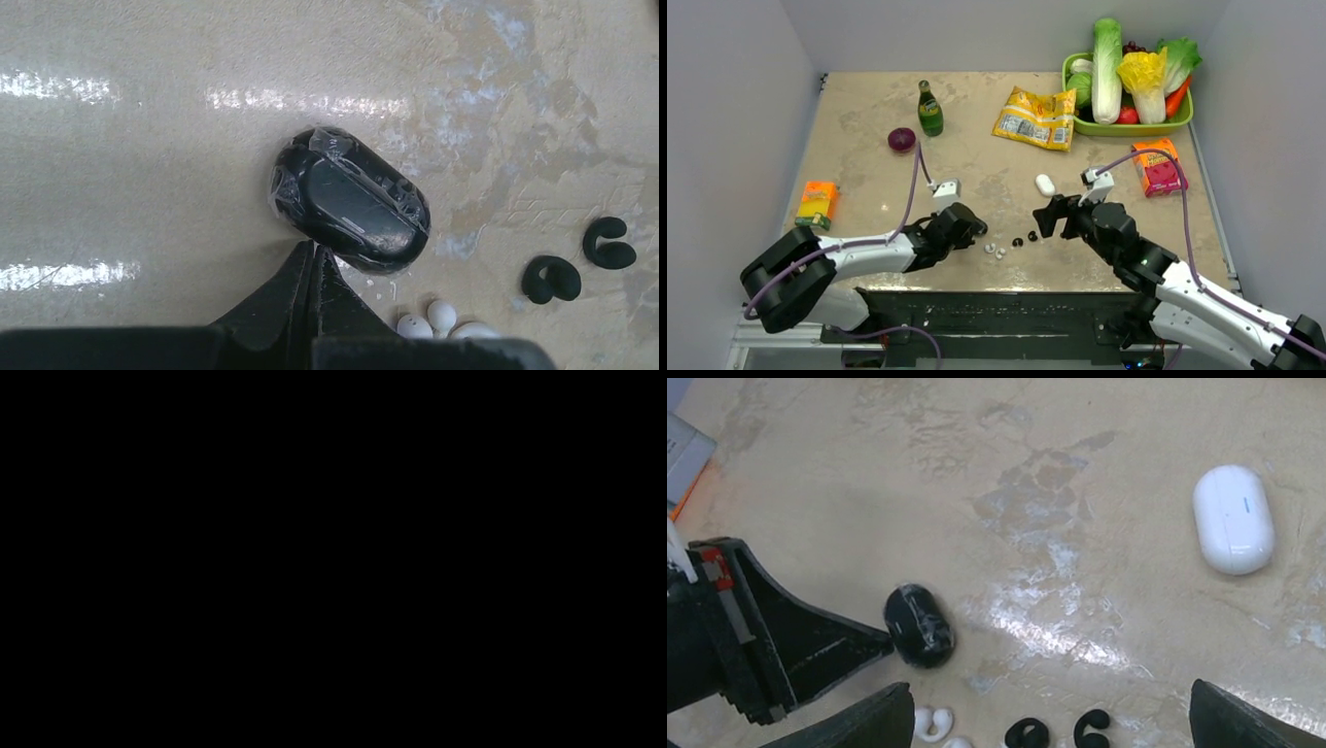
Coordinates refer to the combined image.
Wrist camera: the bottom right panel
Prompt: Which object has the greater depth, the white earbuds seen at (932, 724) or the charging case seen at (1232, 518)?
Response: the white earbuds

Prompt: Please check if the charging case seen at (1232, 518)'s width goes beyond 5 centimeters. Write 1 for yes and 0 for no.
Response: 0

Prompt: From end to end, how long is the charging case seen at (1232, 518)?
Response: 6.4 centimeters

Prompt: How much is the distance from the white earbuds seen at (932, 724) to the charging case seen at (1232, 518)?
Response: 22.4 centimeters

